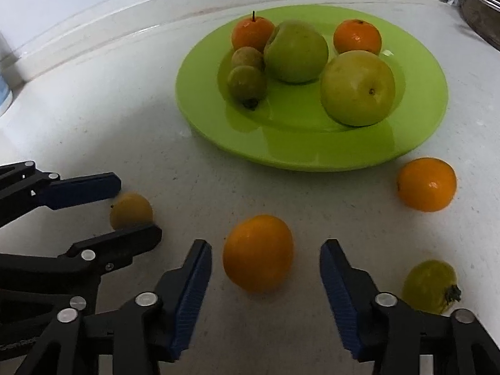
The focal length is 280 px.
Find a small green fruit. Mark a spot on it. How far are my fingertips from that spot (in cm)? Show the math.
Where the fingertips would meet: at (267, 247), depth ≈ 12.9 cm
Small green fruit: at (247, 82), depth ≈ 18.8 cm
Ahead = object depth − fingertip depth = 18.8 − 12.9 = 5.9 cm
Right of the fingertips ≈ -1.3 cm
Down from the fingertips ≈ -9.7 cm
Total distance = √(ahead² + right² + down²) = √(5.9² + (-1.3)² + (-9.7)²) = 11.4 cm
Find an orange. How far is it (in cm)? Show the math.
Pixel: (260, 246)
Opposite edges: (258, 215), (258, 292)
Apparent size = 292 − 215 = 77 px
True size ≈ 3.5 cm
Distance = focal length × true size / apparent size = 280 × 3.5 / 77 = 12.7 cm
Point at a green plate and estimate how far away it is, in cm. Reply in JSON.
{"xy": [290, 131], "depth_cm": 18.3}
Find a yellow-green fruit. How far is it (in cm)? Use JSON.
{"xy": [429, 287], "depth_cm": 10.2}
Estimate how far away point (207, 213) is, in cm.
16.3
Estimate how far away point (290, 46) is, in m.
0.182
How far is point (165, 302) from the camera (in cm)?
7.7
